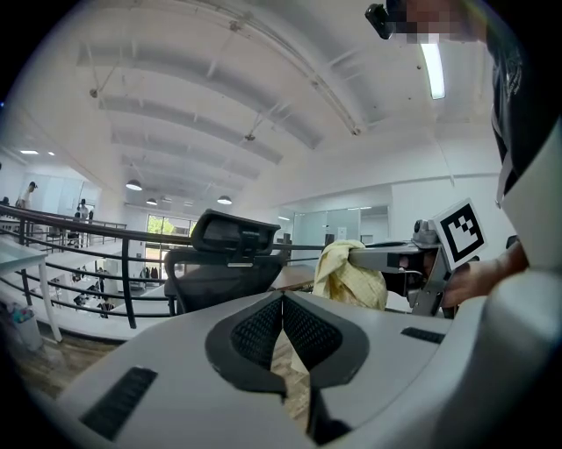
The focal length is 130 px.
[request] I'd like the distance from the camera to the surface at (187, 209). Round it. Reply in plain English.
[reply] It's about 5.5 metres away.
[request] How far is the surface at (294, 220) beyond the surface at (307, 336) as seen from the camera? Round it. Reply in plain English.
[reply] 5.4 metres, approximately.
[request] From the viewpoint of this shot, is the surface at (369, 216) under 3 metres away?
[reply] No
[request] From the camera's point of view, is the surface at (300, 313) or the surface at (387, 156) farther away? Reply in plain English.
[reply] The surface at (387, 156), it's more distant.
